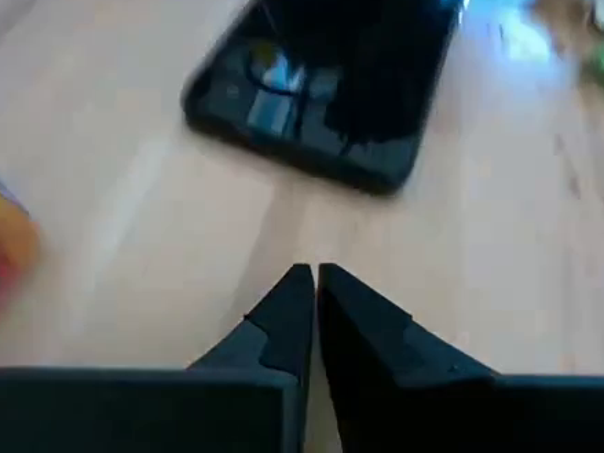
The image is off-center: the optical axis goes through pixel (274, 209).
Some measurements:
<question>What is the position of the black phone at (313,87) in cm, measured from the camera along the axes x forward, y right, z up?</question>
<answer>(14.1, 1.2, 3.9)</answer>
